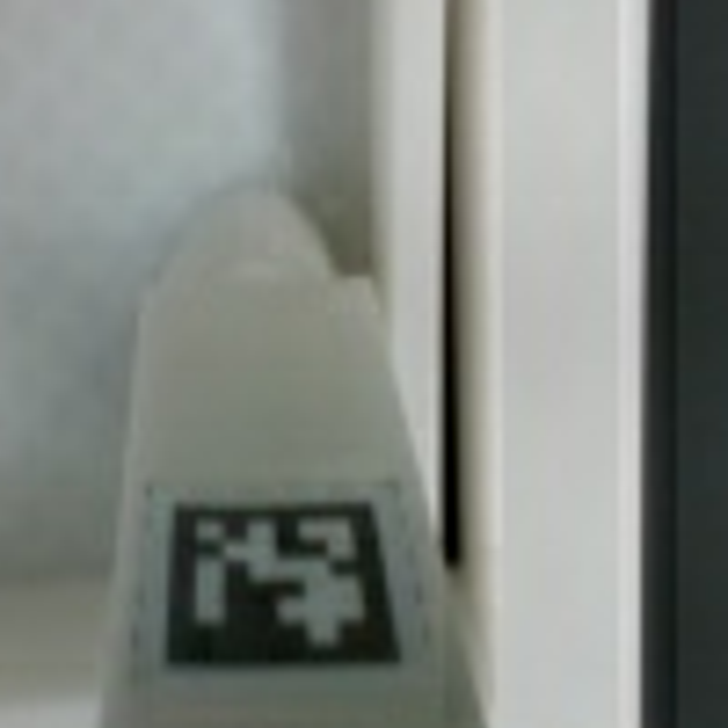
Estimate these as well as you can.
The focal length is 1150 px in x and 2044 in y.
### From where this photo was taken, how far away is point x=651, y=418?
~194mm.

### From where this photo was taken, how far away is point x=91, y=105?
~174mm.

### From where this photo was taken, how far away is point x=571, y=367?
~159mm.

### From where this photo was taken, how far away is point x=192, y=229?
~178mm.

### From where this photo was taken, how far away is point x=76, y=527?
~186mm.

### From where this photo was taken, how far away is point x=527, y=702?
~168mm.

